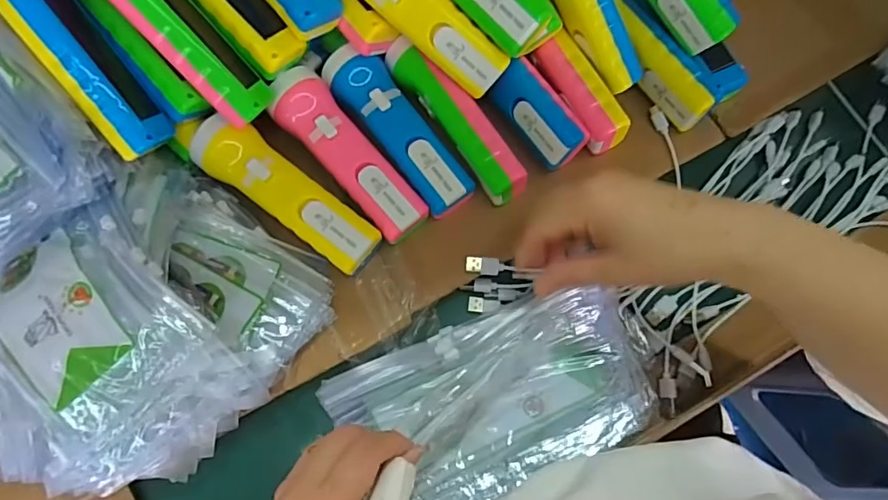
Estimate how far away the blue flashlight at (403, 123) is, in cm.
43.3
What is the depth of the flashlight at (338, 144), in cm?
42.2
